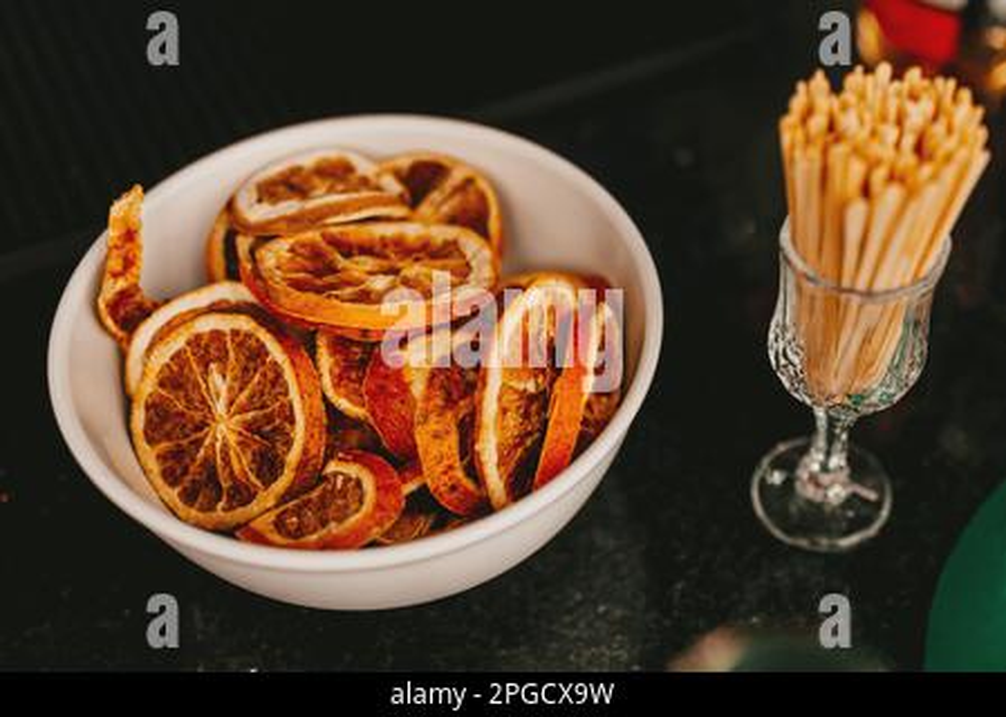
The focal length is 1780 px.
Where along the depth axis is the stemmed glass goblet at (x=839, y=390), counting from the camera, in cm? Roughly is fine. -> About 46cm.
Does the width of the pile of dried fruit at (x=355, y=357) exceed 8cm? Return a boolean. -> True
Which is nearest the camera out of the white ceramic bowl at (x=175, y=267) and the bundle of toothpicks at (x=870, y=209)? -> The bundle of toothpicks is nearer.
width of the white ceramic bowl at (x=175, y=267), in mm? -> It measures about 167mm.
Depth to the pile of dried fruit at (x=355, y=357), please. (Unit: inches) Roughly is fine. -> The depth is 19in.
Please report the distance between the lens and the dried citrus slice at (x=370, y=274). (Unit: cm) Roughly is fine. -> Close to 50cm.
